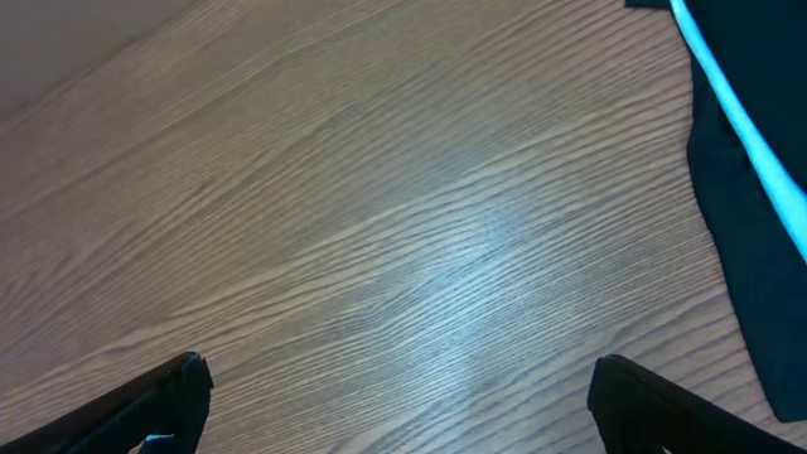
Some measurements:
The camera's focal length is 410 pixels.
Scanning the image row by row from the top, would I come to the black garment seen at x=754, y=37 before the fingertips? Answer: yes
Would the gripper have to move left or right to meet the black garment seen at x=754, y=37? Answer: right
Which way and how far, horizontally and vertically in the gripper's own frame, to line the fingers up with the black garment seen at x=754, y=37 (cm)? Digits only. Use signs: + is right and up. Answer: [27.0, 7.3]
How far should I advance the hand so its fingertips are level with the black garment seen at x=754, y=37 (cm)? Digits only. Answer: 27.3
